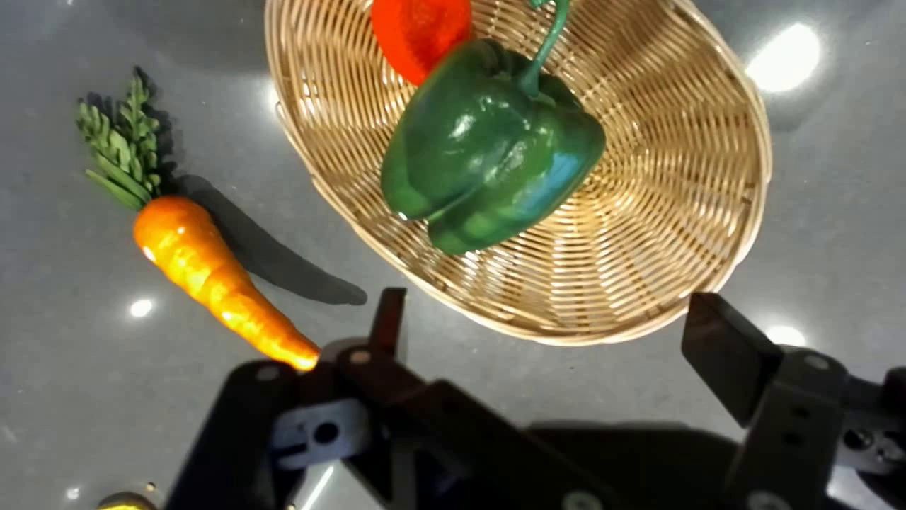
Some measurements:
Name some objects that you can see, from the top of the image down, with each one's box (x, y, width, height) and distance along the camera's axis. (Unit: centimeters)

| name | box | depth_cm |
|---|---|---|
| wicker basket | [265, 0, 506, 346] | 24.5 |
| green bell pepper | [382, 0, 223, 254] | 18.8 |
| orange carrot | [76, 74, 243, 296] | 28.0 |

